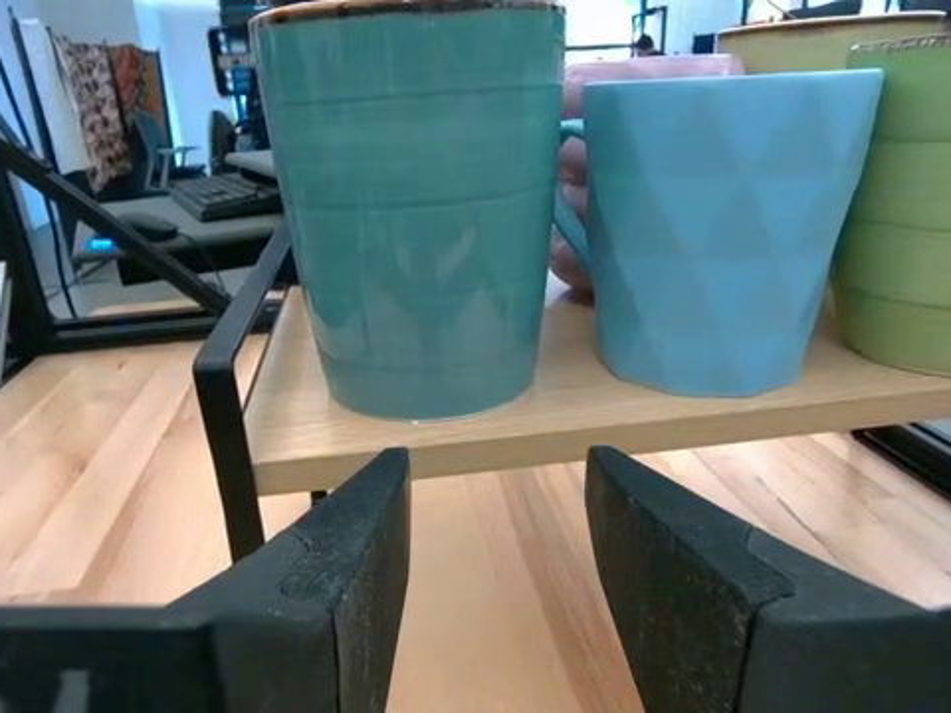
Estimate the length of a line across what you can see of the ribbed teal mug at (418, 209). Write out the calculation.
Actual span ≈ 8.2 cm
Endpoints: (286, 209), (549, 209)
Span in pixels = 549 - 286 = 263 px
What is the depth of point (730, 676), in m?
0.063
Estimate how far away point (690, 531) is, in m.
0.074
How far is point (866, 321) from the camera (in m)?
0.238
